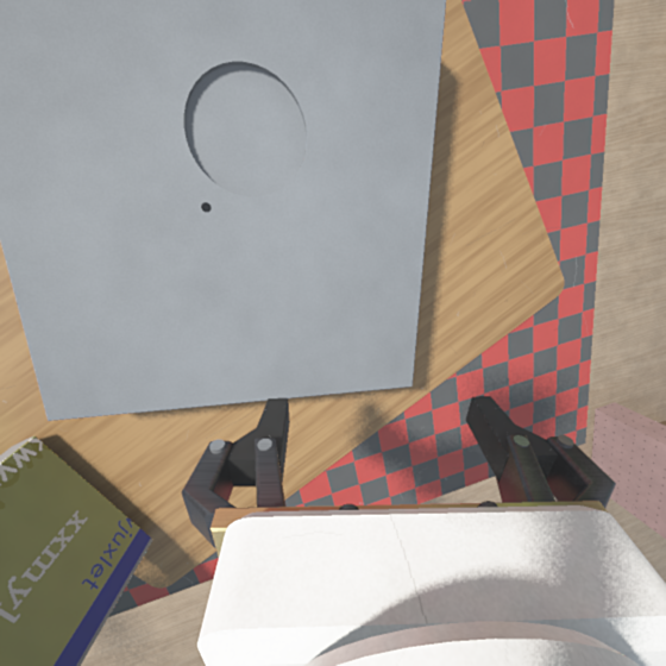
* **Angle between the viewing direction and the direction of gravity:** 21°
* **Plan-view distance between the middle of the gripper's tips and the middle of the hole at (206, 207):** 10.2 centimetres
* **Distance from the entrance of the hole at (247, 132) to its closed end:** 0.3 centimetres
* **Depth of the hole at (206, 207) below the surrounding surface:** 0.4 centimetres
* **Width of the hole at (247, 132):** 4.9 centimetres
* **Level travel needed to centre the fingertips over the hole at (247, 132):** 11.7 centimetres
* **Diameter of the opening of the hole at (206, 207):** 0.4 centimetres
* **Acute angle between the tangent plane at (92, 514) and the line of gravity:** 21°
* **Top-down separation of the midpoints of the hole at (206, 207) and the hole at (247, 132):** 3.5 centimetres
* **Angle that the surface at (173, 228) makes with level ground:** 0°
